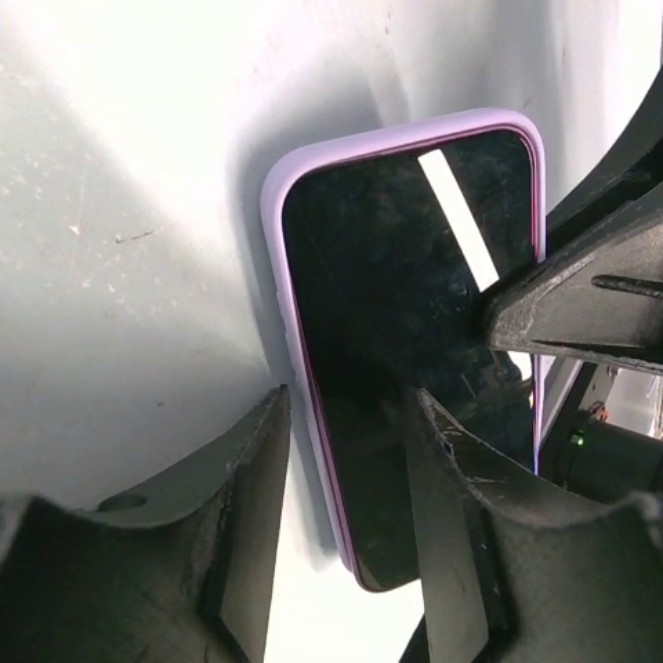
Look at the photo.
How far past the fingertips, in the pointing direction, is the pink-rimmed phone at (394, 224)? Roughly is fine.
The forward distance from the fingertips along the tool axis to the pink-rimmed phone at (394, 224) is 3 cm.
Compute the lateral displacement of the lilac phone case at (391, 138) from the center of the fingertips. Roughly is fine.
Relative to the jaws, the side-to-side position of the lilac phone case at (391, 138) is 1 cm right.
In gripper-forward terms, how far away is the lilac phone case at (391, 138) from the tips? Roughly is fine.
In the pointing direction, the distance still to close between the jaws and the lilac phone case at (391, 138) is 3 cm.
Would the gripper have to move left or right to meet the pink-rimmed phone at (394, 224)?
Relative to the end effector, the pink-rimmed phone at (394, 224) falls on the right.
